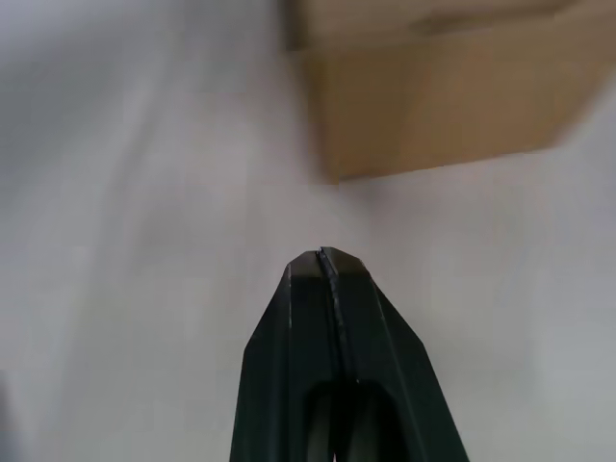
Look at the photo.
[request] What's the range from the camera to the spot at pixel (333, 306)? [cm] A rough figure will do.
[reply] Roughly 7 centimeters
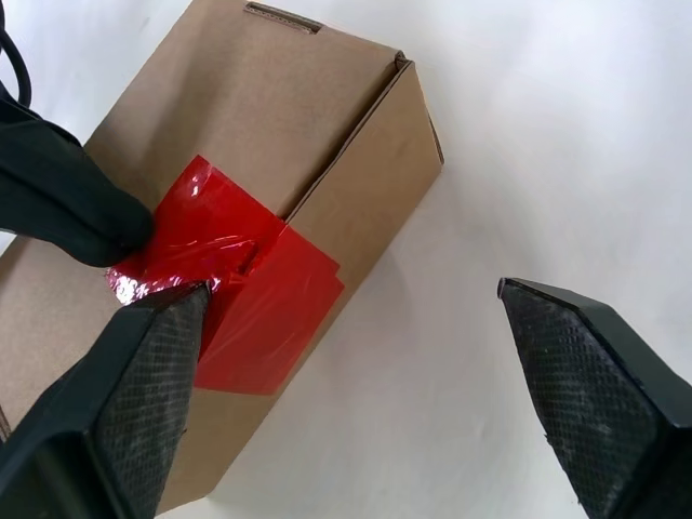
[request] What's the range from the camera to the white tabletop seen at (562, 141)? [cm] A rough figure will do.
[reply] Roughly 14 centimeters
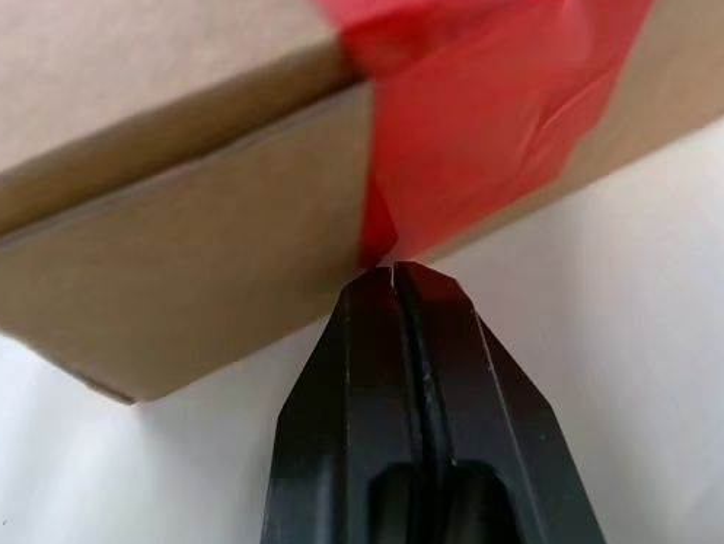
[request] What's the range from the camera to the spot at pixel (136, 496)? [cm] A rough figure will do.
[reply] Roughly 9 centimeters
